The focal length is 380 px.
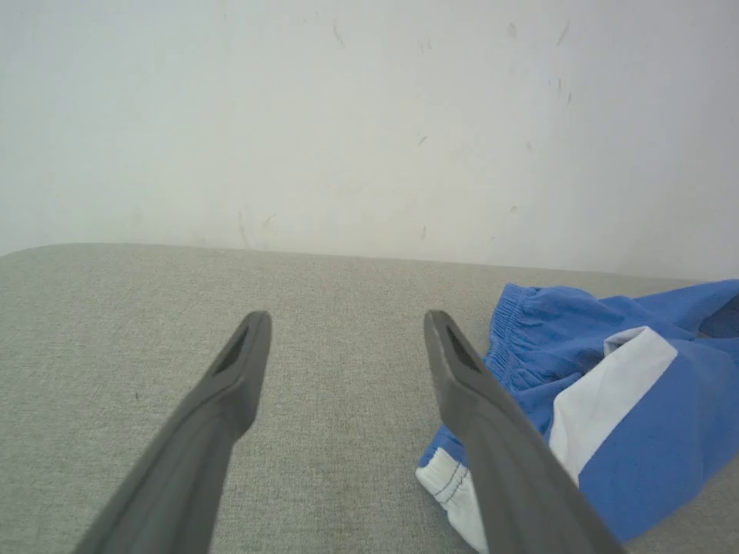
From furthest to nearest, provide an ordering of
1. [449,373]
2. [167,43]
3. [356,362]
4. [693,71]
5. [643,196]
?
[643,196]
[693,71]
[167,43]
[356,362]
[449,373]

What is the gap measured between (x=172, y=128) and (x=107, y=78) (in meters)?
0.086

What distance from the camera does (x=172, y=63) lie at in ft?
1.426

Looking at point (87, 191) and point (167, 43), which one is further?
point (87, 191)

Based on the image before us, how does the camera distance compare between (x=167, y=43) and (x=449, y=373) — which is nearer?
(x=449, y=373)

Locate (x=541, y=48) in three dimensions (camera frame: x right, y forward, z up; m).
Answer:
(0.205, 0.457, 0.274)

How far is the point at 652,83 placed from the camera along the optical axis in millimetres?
486

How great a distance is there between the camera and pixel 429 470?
181 millimetres

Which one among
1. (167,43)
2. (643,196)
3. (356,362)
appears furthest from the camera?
(643,196)

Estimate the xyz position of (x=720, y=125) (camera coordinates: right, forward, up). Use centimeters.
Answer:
(48.9, 51.8, 21.2)

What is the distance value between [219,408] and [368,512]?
144 mm

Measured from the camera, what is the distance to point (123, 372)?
240mm

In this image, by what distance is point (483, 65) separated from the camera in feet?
1.521

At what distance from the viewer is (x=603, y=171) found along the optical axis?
541mm

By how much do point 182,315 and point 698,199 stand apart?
72.6 cm

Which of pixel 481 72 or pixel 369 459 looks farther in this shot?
pixel 481 72

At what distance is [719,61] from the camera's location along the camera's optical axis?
47.7 centimetres

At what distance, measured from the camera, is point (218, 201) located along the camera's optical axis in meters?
0.521

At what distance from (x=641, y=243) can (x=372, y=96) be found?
0.483m

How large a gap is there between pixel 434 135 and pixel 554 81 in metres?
0.160

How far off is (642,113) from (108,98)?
0.682 m

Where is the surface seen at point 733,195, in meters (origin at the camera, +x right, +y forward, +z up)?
(0.562, 0.573, 0.128)

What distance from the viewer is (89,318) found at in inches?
11.33
